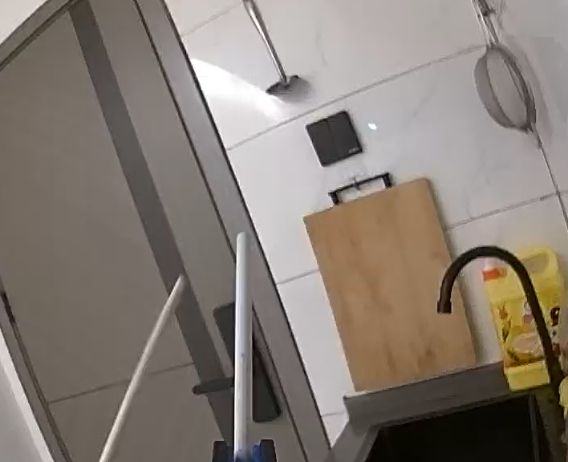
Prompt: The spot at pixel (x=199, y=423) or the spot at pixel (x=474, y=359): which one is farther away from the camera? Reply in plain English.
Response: The spot at pixel (x=199, y=423) is further away.

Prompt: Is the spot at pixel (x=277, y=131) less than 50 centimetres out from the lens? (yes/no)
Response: No.

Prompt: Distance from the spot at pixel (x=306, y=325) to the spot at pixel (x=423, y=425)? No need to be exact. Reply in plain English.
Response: Roughly 31 centimetres.

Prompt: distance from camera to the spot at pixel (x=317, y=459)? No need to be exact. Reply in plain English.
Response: Roughly 101 centimetres from the viewpoint.

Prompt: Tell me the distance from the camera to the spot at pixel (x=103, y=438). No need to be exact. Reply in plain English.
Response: Roughly 124 centimetres from the viewpoint.

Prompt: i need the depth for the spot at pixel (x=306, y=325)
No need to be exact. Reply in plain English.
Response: The spot at pixel (x=306, y=325) sits about 99 centimetres away.

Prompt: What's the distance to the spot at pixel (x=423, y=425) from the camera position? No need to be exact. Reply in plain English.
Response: Somewhere near 82 centimetres.

